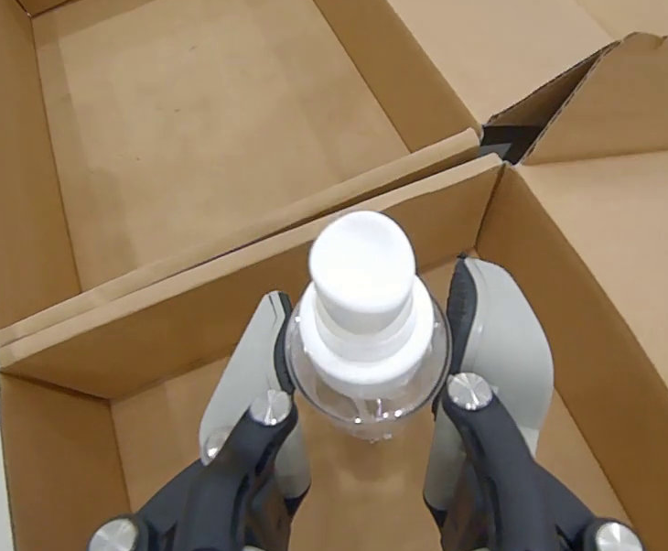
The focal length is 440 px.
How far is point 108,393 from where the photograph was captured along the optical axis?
215mm

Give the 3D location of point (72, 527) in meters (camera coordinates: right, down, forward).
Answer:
(-0.099, 0.095, 0.167)

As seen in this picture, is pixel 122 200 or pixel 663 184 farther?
pixel 122 200

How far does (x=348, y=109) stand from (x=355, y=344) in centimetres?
22.9

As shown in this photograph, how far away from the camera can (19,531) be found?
14.4 cm

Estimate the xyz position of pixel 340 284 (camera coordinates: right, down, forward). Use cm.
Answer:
(0.1, 0.2, 7.6)

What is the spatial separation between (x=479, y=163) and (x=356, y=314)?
0.401 ft

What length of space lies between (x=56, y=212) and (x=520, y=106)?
0.846ft

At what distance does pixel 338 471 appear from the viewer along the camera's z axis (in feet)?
0.644

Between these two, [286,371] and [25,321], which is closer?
[286,371]

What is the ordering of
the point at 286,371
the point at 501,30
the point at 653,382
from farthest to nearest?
1. the point at 501,30
2. the point at 653,382
3. the point at 286,371

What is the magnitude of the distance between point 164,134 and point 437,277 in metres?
0.198

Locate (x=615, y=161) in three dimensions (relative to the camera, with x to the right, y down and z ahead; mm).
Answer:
(128, -53, 188)

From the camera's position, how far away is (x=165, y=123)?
298mm

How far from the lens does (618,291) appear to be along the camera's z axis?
145mm

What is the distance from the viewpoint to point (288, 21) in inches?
12.66

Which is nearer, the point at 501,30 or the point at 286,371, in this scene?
the point at 286,371

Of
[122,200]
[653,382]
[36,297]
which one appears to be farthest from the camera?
[122,200]

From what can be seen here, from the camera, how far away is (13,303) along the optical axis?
196mm

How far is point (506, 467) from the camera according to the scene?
7.0 centimetres

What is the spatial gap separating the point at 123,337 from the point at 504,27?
252 mm

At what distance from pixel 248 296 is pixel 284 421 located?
108 mm

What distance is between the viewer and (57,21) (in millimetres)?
358
